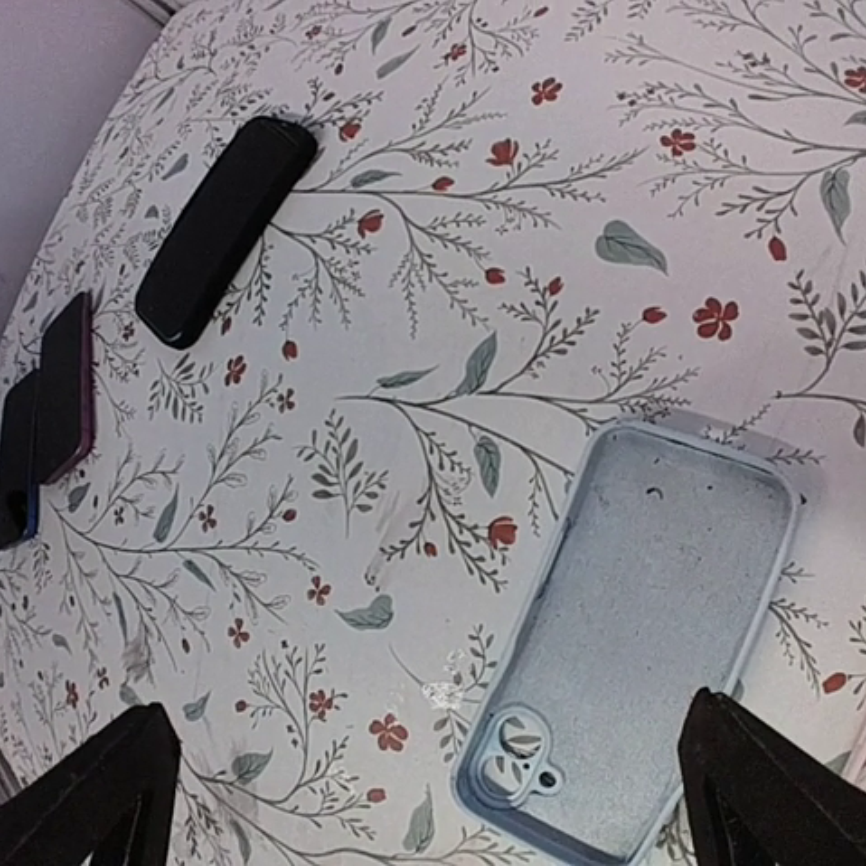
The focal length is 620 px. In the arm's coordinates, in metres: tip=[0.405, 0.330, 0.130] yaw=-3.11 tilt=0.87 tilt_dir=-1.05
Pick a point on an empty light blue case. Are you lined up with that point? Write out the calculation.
Empty light blue case: pixel (640, 633)
Where the gripper would land, going straight down: (601, 671)
Error right in the picture ≈ 0.014 m
Error up in the picture ≈ 0.013 m
Picture right, in the arm's axes = (cos(yaw), sin(yaw)) = (cos(-3.11), sin(-3.11)) = (-1.000, -0.032)
Picture up, in the arm's axes = (-sin(yaw), cos(yaw)) = (0.032, -1.000)
Move = error right · picture right + error up · picture up = 0.014 · (-1.000, -0.032) + 0.013 · (0.032, -1.000) = (-0.014, -0.013) m
Goal = tip + move = (0.405, 0.330) + (-0.014, -0.013) = (0.391, 0.317) m
Distance to move = √((-0.014)² + (-0.013)²) = 0.019 m
Lined up (within 0.02 m)? 0.019 < 0.02, so yes
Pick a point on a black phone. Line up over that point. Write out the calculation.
Black phone: pixel (225, 230)
Where the gripper would land, going straight down: (601, 671)
Error right in the picture ≈ -0.185 m
Error up in the picture ≈ 0.235 m
Picture right, in the arm's axes = (cos(yaw), sin(yaw)) = (cos(-3.11), sin(-3.11)) = (-1.000, -0.032)
Picture up, in the arm's axes = (-sin(yaw), cos(yaw)) = (0.032, -1.000)
Move = error right · picture right + error up · picture up = -0.185 · (-1.000, -0.032) + 0.235 · (0.032, -1.000) = (0.193, -0.229) m
Goal = tip + move = (0.405, 0.330) + (0.193, -0.229) = (0.598, 0.101) m
Distance to move = √(0.193² + (-0.229)²) = 0.299 m
Lined up before the move (within 0.02 m)? 0.299 ≥ 0.02, so no
